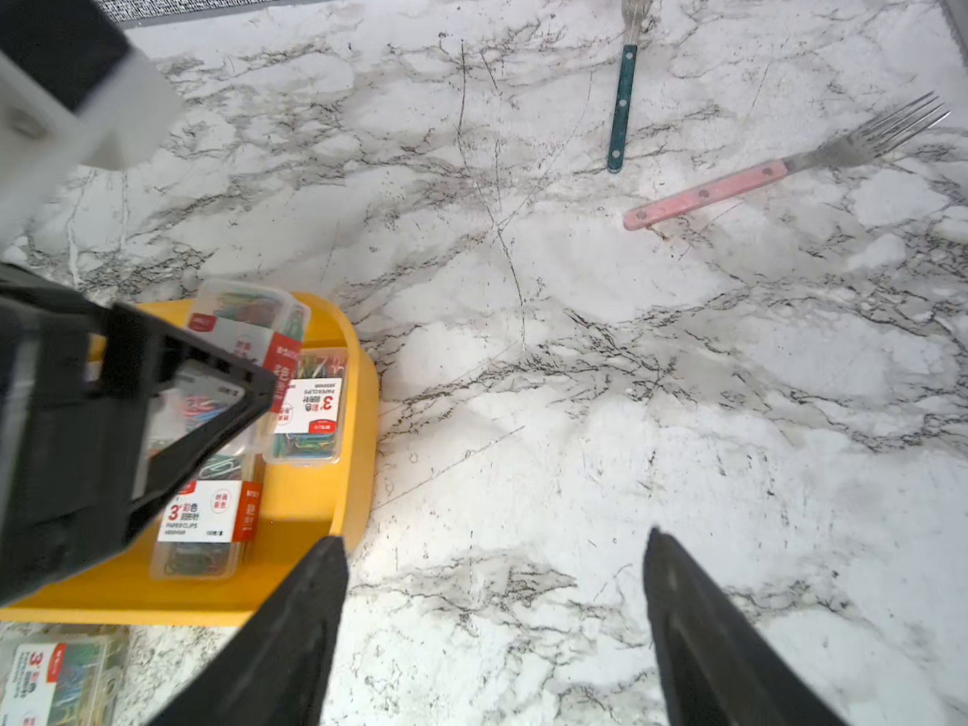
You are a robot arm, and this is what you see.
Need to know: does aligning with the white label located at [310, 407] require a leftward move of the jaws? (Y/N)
Y

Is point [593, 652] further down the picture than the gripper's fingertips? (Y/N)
Y

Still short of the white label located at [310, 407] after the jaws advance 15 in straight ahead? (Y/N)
N

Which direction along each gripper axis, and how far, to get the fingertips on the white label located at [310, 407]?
left by 4.7 in; down by 3.8 in; forward by 6.7 in

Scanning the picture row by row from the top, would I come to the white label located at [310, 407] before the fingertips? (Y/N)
Y

